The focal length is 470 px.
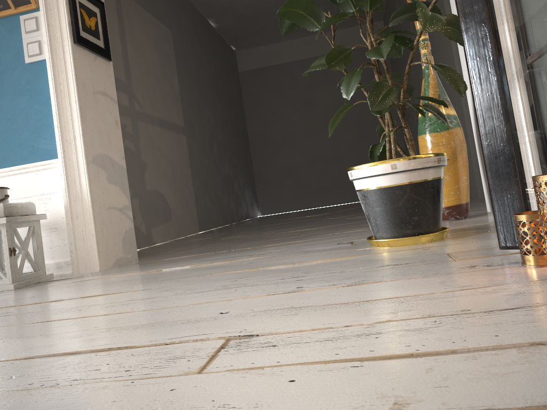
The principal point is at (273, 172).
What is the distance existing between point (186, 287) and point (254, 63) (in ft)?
24.4

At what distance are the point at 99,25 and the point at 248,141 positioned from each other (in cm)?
572

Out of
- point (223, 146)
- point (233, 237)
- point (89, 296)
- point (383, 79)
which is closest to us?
point (89, 296)

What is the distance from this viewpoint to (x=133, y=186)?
12.5 feet

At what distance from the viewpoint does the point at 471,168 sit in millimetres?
3634

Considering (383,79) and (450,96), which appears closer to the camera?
(383,79)

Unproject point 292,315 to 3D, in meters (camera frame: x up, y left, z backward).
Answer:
(-0.26, -0.03, -0.87)

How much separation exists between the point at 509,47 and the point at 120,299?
123 cm

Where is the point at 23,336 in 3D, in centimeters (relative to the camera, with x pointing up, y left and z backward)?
(-36, 55, -104)

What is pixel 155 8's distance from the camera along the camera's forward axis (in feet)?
16.1

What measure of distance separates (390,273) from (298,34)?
24.5ft

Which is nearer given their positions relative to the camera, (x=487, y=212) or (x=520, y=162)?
(x=520, y=162)

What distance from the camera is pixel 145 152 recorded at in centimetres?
413

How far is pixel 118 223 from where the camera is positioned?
261 centimetres

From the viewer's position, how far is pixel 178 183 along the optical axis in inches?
188

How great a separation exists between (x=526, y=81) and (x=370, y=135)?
23.2 feet

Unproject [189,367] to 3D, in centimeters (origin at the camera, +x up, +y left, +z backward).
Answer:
(-28, 12, -67)

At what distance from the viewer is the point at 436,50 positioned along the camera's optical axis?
167 inches

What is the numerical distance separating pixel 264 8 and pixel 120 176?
482 centimetres

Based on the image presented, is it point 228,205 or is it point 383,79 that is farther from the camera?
point 228,205

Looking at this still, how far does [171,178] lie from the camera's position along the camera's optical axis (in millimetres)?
4621

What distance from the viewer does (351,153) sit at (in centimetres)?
812

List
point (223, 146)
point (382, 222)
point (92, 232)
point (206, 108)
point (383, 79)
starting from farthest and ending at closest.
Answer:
point (223, 146), point (206, 108), point (92, 232), point (383, 79), point (382, 222)
